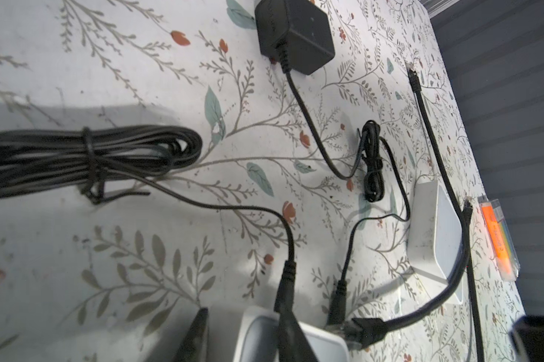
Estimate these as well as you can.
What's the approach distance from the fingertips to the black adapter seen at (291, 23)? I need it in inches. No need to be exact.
It's 4 inches.

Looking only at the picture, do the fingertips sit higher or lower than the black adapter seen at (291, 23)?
In the picture, the fingertips appear lower than the black adapter seen at (291, 23).

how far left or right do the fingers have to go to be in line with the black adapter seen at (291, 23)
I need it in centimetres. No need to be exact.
Looks like 3 centimetres to the right.

